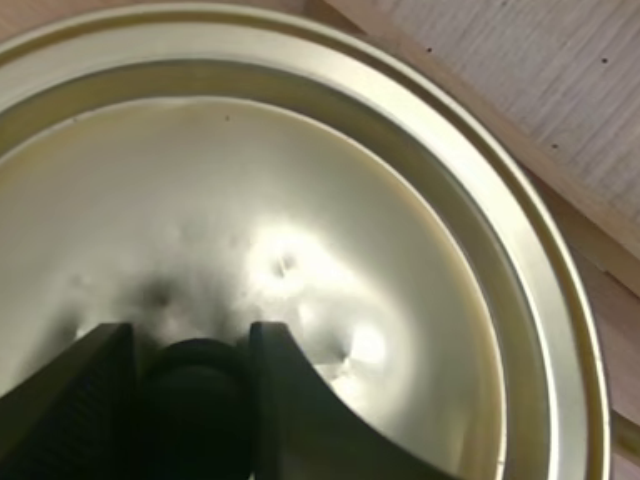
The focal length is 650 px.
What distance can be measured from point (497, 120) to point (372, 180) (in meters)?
0.069

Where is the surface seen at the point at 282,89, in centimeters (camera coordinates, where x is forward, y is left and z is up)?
(14.1, 0.8, 3.3)

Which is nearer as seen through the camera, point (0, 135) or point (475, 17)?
point (0, 135)

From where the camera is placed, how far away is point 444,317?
14.7cm

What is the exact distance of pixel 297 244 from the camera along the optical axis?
0.470 ft

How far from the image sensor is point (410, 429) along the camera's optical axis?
0.146 meters

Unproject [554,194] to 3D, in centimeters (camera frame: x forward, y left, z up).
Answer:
(19.8, -6.9, 1.4)

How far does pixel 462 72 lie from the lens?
0.210m

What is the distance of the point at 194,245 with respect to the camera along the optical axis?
0.461 feet

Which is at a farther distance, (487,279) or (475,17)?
(475,17)

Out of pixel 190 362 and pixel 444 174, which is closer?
pixel 190 362

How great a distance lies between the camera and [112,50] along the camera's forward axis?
133 mm

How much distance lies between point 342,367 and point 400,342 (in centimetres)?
1.4

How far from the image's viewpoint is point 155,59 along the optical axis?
0.440 ft

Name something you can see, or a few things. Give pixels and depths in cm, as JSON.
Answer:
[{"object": "gold lid", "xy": [219, 215], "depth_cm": 14.1}, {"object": "black knob", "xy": [192, 427], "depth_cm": 11.5}]

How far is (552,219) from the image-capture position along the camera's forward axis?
0.144 metres

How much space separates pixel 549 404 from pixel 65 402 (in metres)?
0.100

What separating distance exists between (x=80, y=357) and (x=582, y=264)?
171mm
